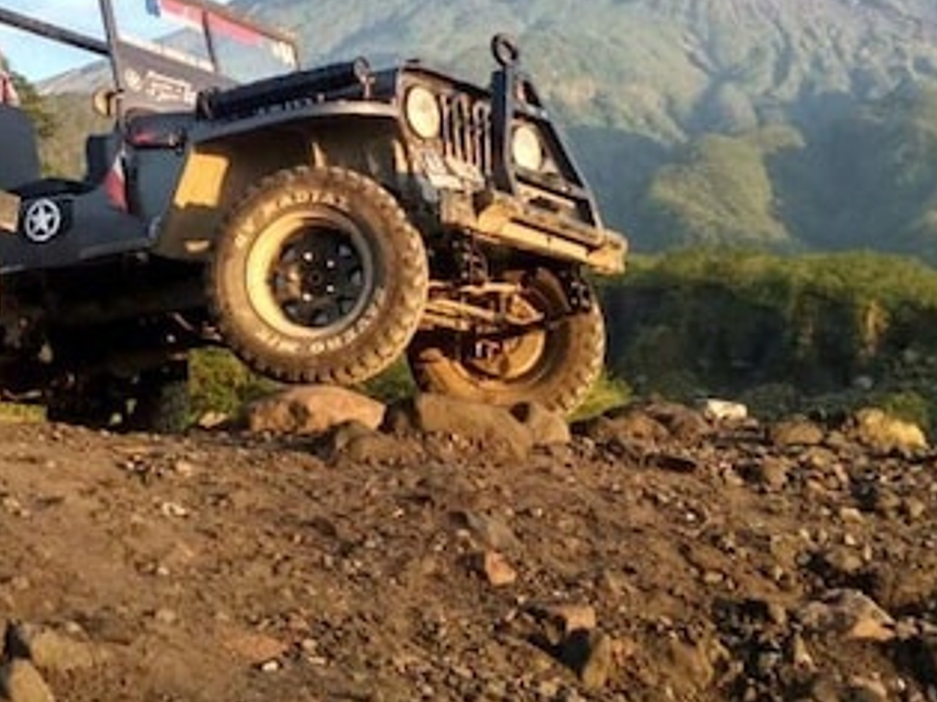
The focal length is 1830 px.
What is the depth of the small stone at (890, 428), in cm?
684.4
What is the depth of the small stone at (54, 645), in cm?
352.3
